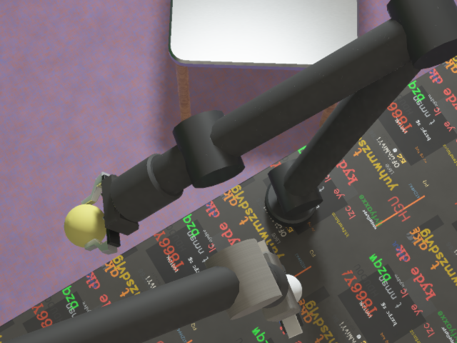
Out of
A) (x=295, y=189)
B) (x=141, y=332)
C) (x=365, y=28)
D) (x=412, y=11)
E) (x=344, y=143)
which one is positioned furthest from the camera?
(x=365, y=28)

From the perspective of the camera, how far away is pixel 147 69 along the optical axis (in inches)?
102.83

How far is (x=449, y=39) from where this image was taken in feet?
3.079

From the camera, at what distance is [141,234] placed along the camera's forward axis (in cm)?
248.1

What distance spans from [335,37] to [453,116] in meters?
0.599

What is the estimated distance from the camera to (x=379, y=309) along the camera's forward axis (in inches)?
59.51

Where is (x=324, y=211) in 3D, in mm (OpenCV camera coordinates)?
(160, 67, 1555)

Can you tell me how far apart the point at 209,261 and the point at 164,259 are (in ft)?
2.051

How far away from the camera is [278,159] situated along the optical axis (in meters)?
2.545

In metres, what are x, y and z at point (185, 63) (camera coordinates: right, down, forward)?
(-0.099, -0.247, 2.130)

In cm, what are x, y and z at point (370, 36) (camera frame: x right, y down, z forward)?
(15.0, -14.3, 98.8)

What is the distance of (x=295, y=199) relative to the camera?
143.0cm

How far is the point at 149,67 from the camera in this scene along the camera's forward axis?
261.4 cm

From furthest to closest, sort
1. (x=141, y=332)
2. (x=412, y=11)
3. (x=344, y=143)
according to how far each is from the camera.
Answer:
(x=344, y=143) → (x=412, y=11) → (x=141, y=332)

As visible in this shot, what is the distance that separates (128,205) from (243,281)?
0.957 ft

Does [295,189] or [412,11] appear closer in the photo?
[412,11]

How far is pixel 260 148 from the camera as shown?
100.52 inches

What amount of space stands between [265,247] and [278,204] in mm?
425

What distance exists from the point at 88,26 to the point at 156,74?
24.3 cm

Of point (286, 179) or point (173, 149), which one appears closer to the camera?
point (173, 149)

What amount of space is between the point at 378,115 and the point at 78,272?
57.72 inches

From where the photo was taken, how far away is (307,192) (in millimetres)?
1415
